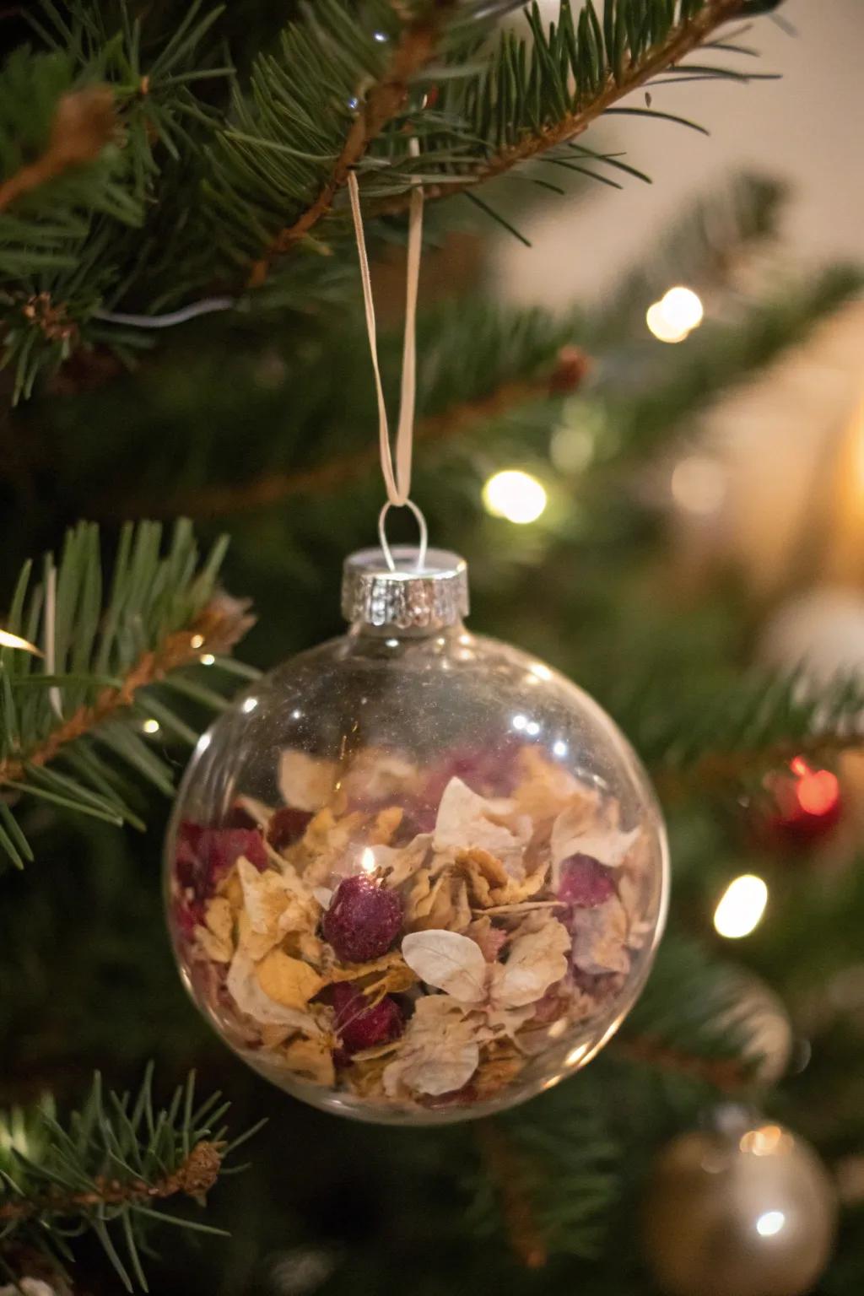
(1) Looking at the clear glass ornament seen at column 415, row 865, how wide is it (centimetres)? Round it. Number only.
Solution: 8
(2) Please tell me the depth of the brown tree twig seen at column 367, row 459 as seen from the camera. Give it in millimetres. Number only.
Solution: 367
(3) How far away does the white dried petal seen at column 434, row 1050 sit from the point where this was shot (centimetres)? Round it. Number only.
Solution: 27
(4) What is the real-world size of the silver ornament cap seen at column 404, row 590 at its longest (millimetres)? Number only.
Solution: 20
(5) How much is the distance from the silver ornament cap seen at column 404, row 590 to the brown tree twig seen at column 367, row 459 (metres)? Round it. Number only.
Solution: 0.08
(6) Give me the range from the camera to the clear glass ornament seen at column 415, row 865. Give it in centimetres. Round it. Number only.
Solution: 27
